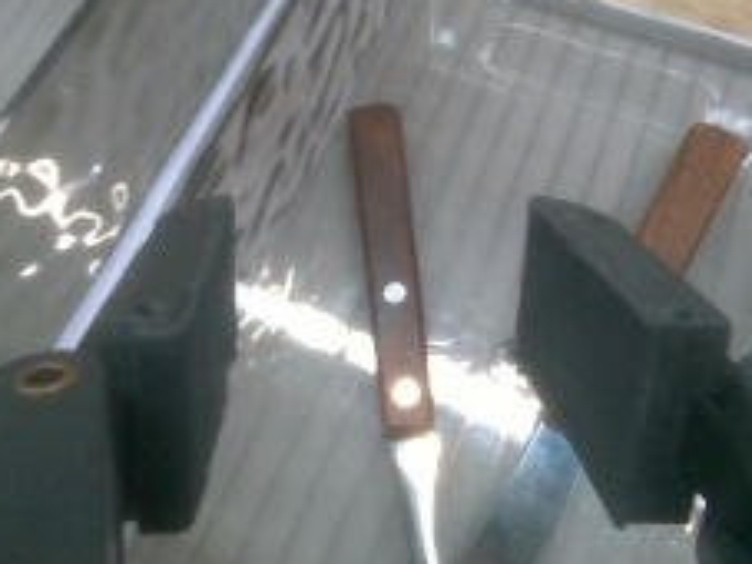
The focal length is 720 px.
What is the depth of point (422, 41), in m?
0.242
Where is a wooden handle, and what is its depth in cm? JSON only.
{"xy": [376, 127], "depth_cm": 21.4}
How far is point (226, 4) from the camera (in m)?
0.224
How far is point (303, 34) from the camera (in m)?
0.171
